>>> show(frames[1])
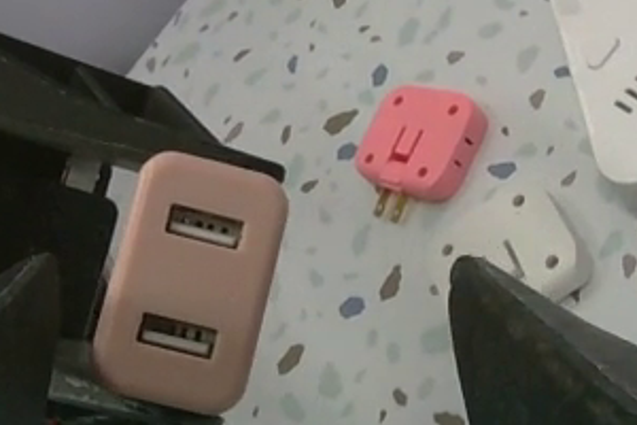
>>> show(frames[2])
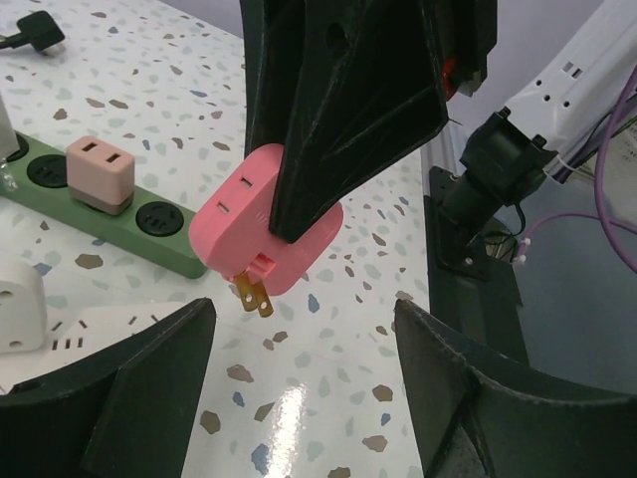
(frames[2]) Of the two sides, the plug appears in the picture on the left.
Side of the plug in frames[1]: left.
